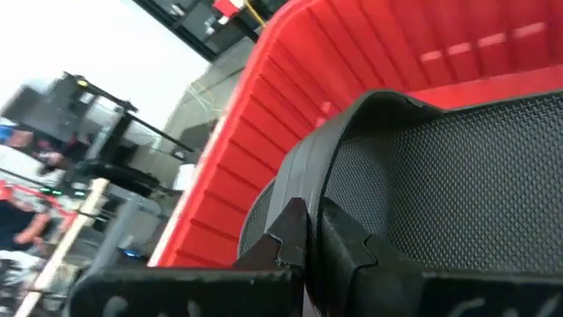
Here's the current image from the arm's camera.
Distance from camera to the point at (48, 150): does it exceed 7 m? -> No.
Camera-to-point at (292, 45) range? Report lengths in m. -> 0.41 m.
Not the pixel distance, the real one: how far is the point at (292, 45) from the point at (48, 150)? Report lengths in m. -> 3.28 m.
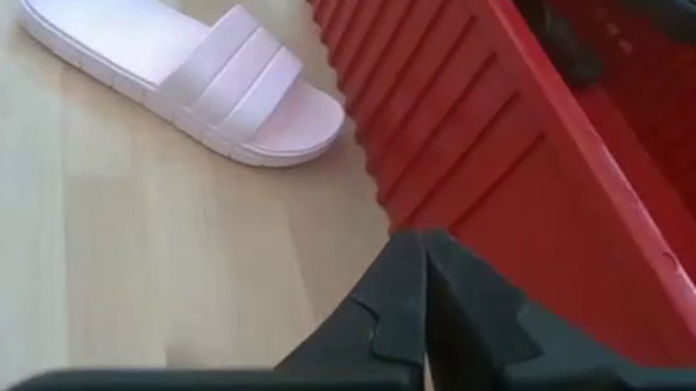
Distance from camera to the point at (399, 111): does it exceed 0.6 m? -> No.
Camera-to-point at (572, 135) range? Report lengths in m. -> 0.25 m.
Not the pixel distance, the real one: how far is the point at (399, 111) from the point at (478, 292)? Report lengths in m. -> 0.35 m.
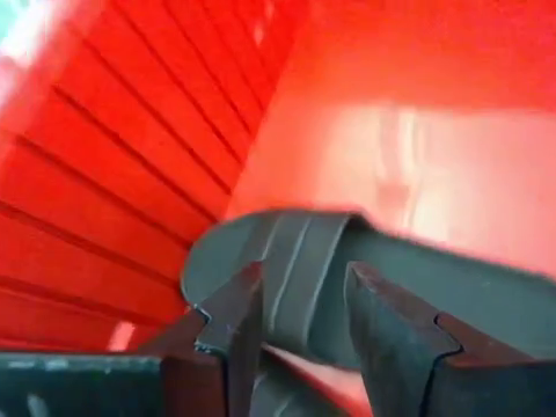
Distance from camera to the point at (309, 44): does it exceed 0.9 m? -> No.
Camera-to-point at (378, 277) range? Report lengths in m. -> 0.09 m.
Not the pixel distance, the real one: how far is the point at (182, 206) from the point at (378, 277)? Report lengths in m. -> 0.23 m.
